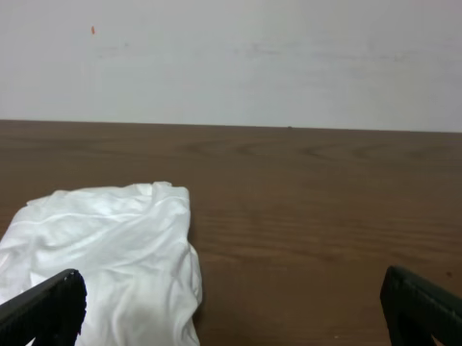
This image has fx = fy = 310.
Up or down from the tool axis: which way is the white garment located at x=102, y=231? down
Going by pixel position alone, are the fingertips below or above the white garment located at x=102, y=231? below
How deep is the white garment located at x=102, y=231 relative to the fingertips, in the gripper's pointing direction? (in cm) 15.8
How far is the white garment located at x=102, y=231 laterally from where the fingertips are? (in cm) left: 11.2
